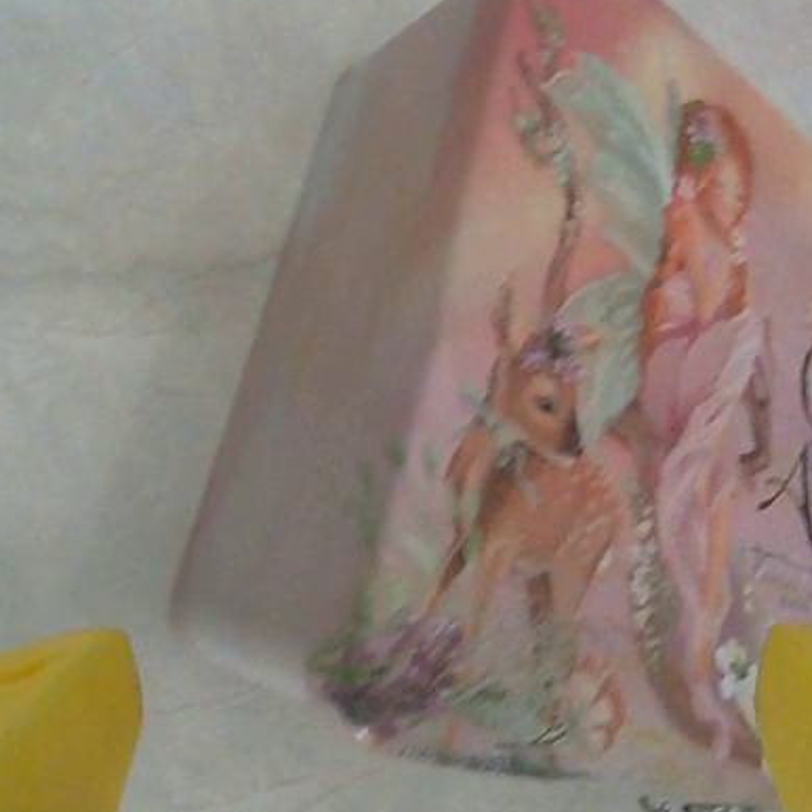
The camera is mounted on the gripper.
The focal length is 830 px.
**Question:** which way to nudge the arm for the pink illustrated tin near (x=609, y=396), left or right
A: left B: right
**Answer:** B

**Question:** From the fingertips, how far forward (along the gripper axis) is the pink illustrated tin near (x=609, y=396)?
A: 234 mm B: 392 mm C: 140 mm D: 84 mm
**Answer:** D

